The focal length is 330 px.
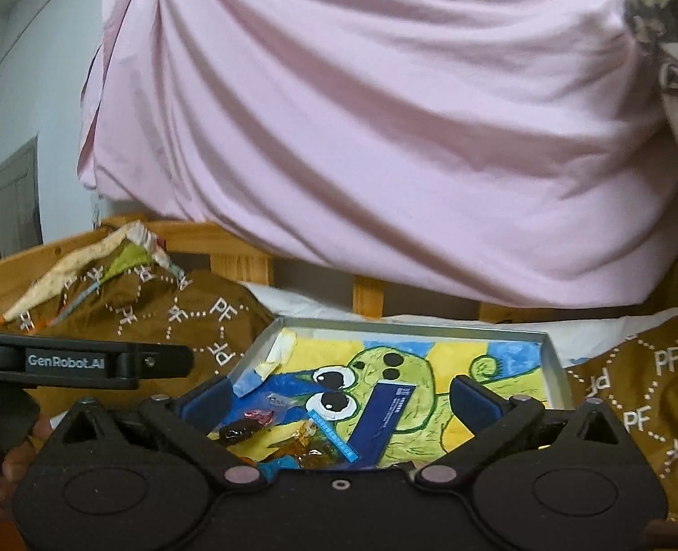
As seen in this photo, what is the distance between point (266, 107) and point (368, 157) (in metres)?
0.168

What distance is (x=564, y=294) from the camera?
14.40 inches

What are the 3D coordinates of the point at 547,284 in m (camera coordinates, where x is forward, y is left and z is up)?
(0.374, -0.268, -0.007)

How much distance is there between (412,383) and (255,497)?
1.059ft

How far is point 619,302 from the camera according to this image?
33.8 cm

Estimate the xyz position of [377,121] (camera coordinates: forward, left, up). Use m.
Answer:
(0.435, -0.053, 0.217)

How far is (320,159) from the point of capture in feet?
1.384

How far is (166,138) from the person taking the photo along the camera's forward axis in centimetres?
54.6

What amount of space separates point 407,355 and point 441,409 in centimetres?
9.1

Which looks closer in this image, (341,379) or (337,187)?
(341,379)

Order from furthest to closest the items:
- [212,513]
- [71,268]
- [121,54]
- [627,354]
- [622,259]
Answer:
1. [121,54]
2. [71,268]
3. [622,259]
4. [627,354]
5. [212,513]

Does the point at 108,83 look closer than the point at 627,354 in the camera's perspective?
No

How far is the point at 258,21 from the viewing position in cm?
42.3

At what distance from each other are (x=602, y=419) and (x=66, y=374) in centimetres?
18.3

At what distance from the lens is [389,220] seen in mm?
408

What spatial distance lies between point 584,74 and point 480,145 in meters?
0.233

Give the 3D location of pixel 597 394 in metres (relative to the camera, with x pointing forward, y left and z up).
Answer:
(0.258, -0.271, -0.119)

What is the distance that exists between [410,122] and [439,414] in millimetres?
363

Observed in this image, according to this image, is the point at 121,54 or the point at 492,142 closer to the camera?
the point at 492,142

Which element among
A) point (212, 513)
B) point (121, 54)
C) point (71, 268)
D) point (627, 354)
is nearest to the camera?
point (212, 513)

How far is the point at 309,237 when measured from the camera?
464 mm

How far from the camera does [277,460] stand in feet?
0.832

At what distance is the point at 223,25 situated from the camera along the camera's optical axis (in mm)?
443
